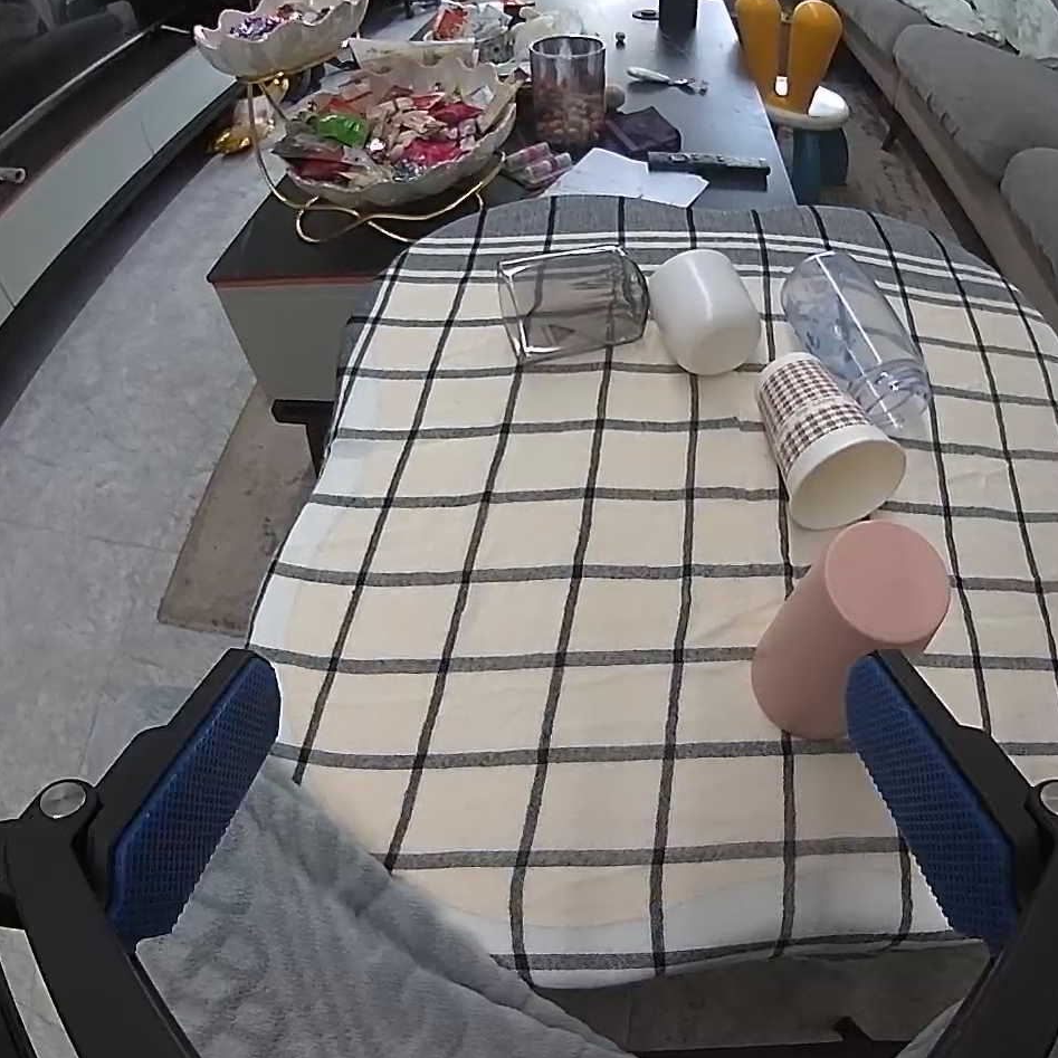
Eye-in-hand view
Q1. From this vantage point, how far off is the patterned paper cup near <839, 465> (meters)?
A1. It's roughly 0.352 meters from the lens.

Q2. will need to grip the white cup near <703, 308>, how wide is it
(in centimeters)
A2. 6.4 centimeters or so.

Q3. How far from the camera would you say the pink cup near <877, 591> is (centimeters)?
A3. Close to 24.8 centimeters.

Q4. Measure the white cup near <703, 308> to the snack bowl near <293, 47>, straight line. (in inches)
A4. My estimate is 19.2 inches.

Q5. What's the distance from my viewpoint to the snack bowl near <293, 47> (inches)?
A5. Somewhere near 21.7 inches.

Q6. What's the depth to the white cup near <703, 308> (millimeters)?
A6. 428 millimeters.

